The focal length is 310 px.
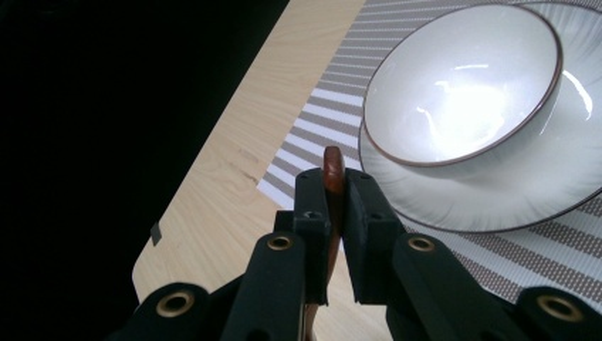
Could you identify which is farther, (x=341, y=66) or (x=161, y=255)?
(x=161, y=255)

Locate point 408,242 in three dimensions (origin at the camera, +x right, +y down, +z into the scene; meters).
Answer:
(0.025, 0.016, 0.071)

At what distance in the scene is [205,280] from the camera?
0.395m

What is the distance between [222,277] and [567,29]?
0.395m

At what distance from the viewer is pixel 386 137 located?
22.1 centimetres

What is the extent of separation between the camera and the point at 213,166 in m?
0.499

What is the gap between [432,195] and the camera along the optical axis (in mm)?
236

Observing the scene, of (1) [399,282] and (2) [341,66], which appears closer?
(1) [399,282]

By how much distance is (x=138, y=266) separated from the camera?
1.742 feet

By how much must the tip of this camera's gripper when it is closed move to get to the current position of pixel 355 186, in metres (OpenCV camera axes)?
(0.008, -0.002, -0.020)

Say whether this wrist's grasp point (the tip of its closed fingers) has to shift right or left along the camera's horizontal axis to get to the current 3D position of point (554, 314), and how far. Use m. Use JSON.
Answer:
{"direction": "right", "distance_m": 0.034}

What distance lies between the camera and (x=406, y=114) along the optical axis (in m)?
0.238

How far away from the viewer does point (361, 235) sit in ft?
0.254

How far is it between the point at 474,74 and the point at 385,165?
3.74 inches

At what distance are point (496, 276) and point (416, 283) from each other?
0.181m

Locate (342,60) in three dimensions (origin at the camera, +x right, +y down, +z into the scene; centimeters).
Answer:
(5.3, -13.8, 38.7)

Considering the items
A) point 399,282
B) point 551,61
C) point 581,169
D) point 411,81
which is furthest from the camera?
point 411,81

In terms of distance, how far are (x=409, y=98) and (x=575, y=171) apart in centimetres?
11.3

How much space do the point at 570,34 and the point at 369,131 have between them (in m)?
0.149

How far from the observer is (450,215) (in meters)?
0.218

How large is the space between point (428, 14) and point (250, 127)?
0.903 feet

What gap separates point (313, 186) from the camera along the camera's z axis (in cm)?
9.5

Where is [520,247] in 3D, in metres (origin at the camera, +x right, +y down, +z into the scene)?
(0.141, 0.050, 0.196)

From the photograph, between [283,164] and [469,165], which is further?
[283,164]

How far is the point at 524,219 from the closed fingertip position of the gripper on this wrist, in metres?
0.145

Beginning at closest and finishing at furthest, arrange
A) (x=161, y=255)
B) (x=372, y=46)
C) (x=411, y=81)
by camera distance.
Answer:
(x=411, y=81) → (x=372, y=46) → (x=161, y=255)

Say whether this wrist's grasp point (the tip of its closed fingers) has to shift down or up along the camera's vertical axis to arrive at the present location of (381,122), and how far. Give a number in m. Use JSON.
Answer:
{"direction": "up", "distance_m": 0.041}
